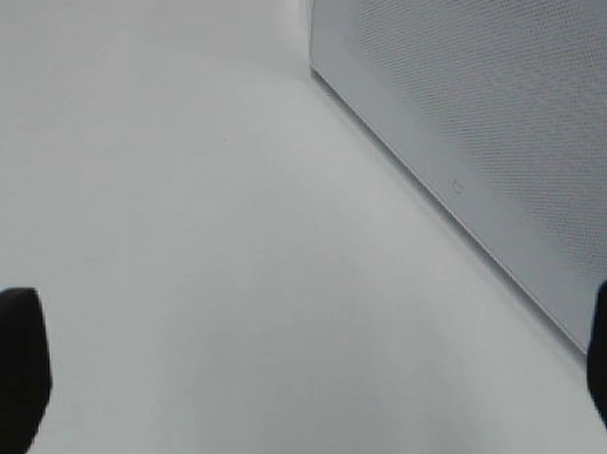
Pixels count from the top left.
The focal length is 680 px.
[request] I'd like the distance from the camera to pixel <134, 54>.
A. 542 millimetres
B. 932 millimetres
[reply] A.
[request] Are the camera and pixel <204, 178> separated by more than 220 millimetres?
A. No
B. Yes
[reply] B.
[request] Tell which is farther away: pixel <492, 395> or pixel <390, 152>.
A. pixel <390, 152>
B. pixel <492, 395>
[reply] A.
